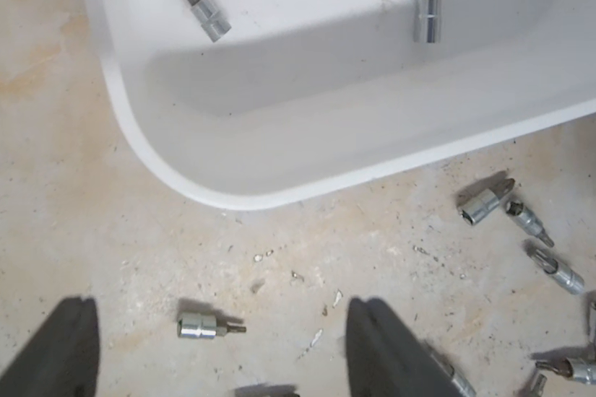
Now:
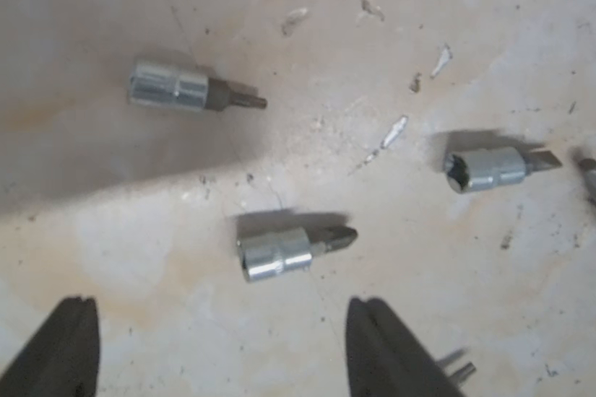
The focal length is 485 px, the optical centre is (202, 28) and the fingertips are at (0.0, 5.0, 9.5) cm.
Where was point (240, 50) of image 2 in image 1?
[232, 302]
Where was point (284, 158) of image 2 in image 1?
[257, 356]
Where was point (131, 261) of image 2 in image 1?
out of view
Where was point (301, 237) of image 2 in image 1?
out of view
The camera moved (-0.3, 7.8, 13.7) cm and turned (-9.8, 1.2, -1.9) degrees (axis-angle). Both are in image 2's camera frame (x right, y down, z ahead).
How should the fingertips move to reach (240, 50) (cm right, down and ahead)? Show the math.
Same point in image 1: (232, 302)
Lens distortion: small, but non-square pixels can throw off triangulation
Depth by eye: about 11.7 cm
Right of the camera = (x - centre x) * depth / focal length = (240 - 202) * 11.7 / 485 = 0.9 cm
Down from the camera = (y - centre y) * depth / focal length = (50 - 28) * 11.7 / 485 = 0.5 cm
From the fingertips = (right, down, depth) - fingertips = (0.9, 0.5, 11.7) - (0.0, 5.0, 9.5) = (0.9, -4.5, 2.2) cm
Is that point where the fingertips would close? no
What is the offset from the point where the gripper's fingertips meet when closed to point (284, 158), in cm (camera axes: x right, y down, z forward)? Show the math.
Same point in image 1: (257, 356)
Lens distortion: small, but non-square pixels can throw off triangulation
Depth by eye: about 12.6 cm
Right of the camera: about 2.1 cm
Down from the camera: about 3.2 cm
From the fingertips = (right, down, depth) - fingertips = (2.1, 3.2, 12.6) - (0.0, 5.0, 9.5) = (2.1, -1.8, 3.1) cm
Is that point where the fingertips would close? no
